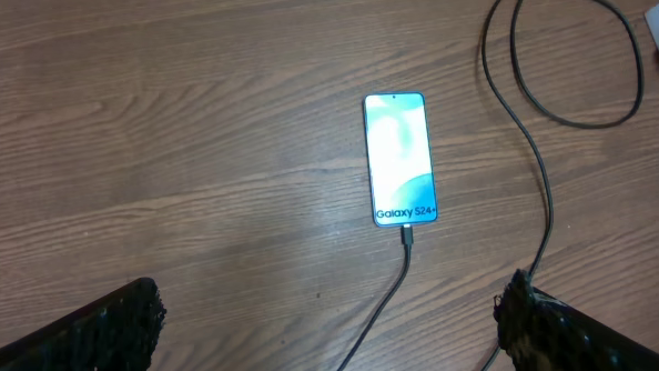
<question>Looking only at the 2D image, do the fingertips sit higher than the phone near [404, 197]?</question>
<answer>no</answer>
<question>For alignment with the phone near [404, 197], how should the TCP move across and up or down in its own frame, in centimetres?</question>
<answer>right 7.8, down 13.9</answer>
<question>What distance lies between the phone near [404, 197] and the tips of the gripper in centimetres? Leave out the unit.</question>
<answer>33.5</answer>
